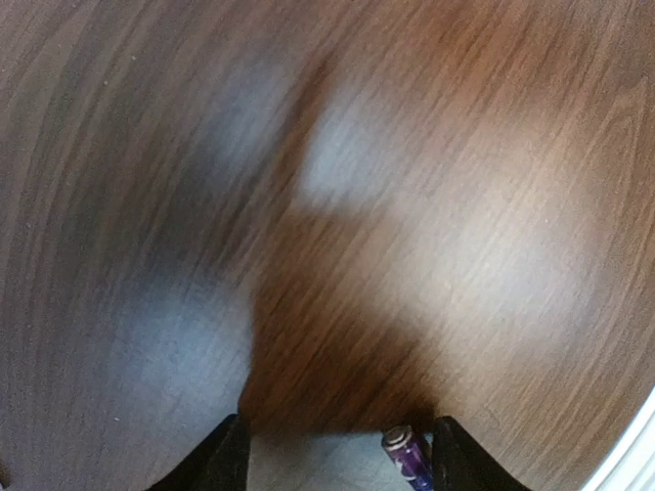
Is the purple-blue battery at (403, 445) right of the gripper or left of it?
Right

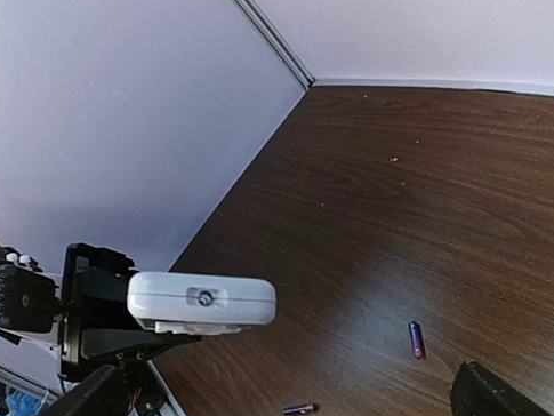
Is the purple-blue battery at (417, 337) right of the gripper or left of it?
Right

